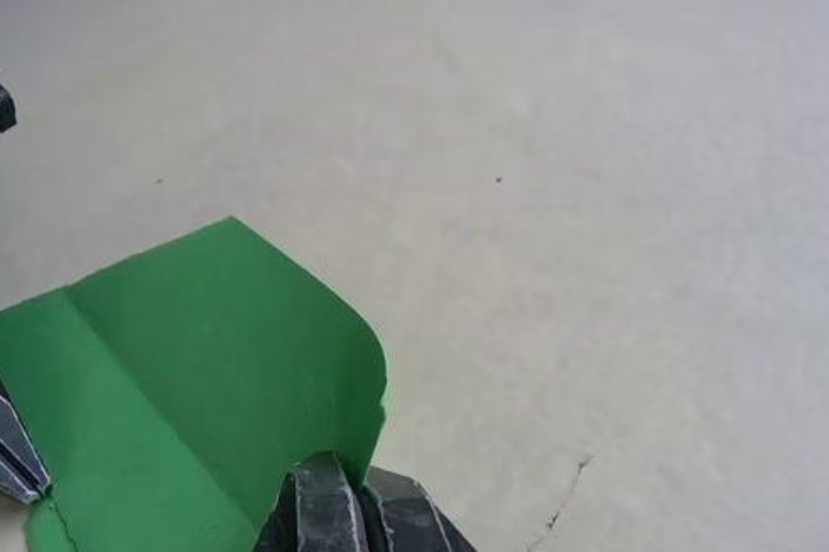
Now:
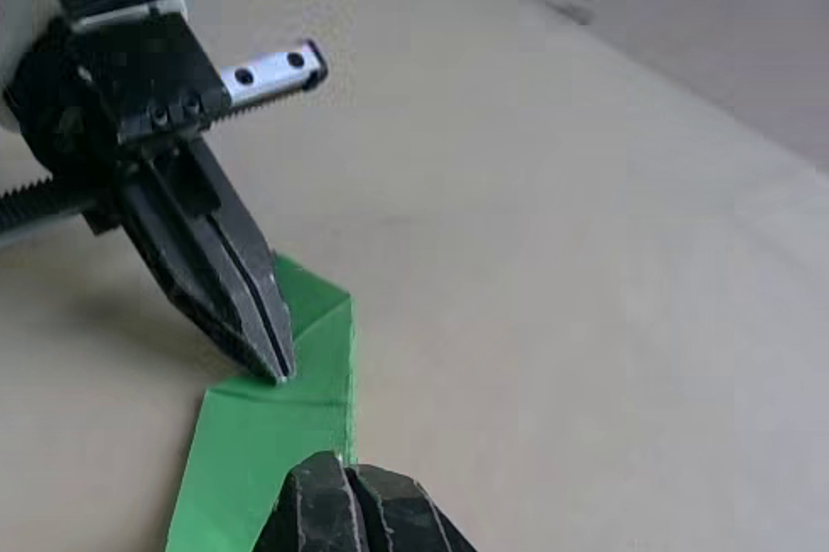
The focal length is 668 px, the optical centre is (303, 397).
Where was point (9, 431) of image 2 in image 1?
out of view
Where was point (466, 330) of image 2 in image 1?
[329, 252]
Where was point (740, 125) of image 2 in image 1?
out of view
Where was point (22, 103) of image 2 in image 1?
out of view
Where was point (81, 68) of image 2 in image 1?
out of view
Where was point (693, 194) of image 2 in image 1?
out of view
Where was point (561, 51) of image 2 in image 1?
out of view
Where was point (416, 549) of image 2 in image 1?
on the gripper
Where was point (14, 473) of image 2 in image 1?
out of view
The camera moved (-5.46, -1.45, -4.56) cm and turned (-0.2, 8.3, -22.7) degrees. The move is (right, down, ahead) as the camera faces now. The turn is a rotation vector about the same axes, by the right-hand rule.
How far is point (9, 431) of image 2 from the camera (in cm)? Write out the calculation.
Match in image 1: out of view, so can't triangulate
Depth by eye ≈ 18.6 cm
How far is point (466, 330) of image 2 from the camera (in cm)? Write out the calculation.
Match in image 1: (329, 252)
Lens distortion: small
With the camera's turn undone = (329, 252) rotated by (0.2, -8.3, 22.7) degrees = (289, 252)
Shift in x = 289 - 466 = -177 px
Pixels from centre = 289 - 303 = -14 px
Depth = (focal length × move right - pixels from centre × move ahead) / shift = (668 × (-5.46) - (-14) × (-4.56)) / (-177) = (-3647.28 - 63.84) / (-177) = -3711.12 / (-177) = 21.0 cm
